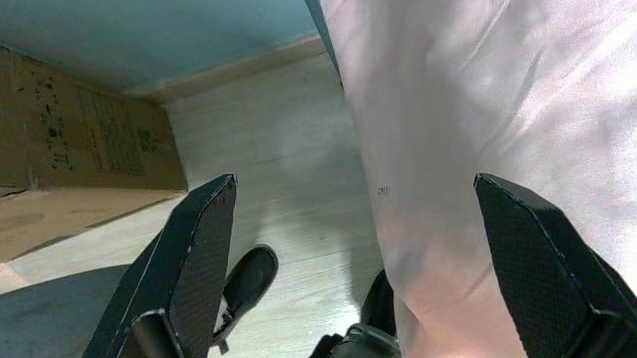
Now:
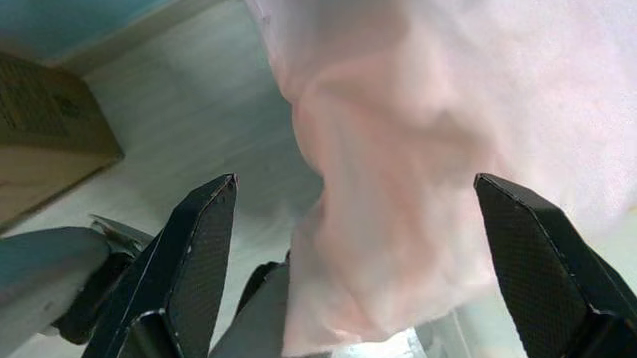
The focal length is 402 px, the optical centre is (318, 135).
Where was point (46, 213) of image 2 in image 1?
[106, 229]
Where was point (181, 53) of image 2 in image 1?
[261, 101]
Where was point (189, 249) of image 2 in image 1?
on the gripper
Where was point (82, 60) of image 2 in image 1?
[168, 91]
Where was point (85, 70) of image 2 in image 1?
[169, 99]
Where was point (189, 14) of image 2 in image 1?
[276, 64]
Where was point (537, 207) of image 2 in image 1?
on the gripper
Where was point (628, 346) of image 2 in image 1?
on the gripper
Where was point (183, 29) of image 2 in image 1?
[268, 77]
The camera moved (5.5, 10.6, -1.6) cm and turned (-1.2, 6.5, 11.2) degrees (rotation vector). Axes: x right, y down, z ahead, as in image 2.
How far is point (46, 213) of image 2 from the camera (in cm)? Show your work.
Same point in image 1: (106, 229)
Lens distortion: small
With the camera's turn undone = (106, 229) rotated by (1.2, -6.5, -11.2) degrees = (69, 273)
Shift in y = 273 - 213 = 60 px
Pixels from centre = 273 - 135 = 138 px
Depth = (focal length * move down - pixels from centre * move ahead) / shift = (402 * 10.6 - 138 * (-1.6)) / 60 = (4261.2 - (-220.8)) / 60 = 4482 / 60 = 74.7 cm
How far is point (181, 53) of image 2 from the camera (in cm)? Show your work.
Same point in image 1: (261, 101)
Lens distortion: small
With the camera's turn undone = (261, 101) rotated by (1.2, -6.5, -11.2) degrees = (207, 108)
Shift in y = 108 - 53 = 55 px
Pixels from centre = 108 - 135 = -27 px
Depth = (focal length * move down - pixels from centre * move ahead) / shift = (402 * 10.6 - (-27) * (-1.6)) / 55 = (4261.2 - 43.2) / 55 = 4218 / 55 = 76.7 cm
